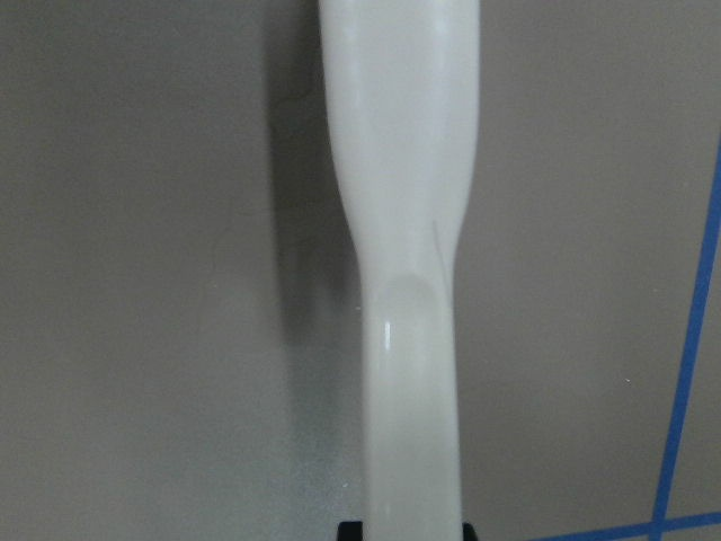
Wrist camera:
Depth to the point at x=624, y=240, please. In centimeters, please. approx. 29.1 cm
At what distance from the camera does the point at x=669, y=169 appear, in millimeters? approx. 286 mm
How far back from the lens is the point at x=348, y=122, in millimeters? approx. 119 mm
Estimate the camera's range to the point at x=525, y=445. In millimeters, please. approx. 311 mm
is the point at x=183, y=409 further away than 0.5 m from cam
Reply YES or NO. NO
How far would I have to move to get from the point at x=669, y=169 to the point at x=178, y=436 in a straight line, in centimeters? approx. 29.9 cm
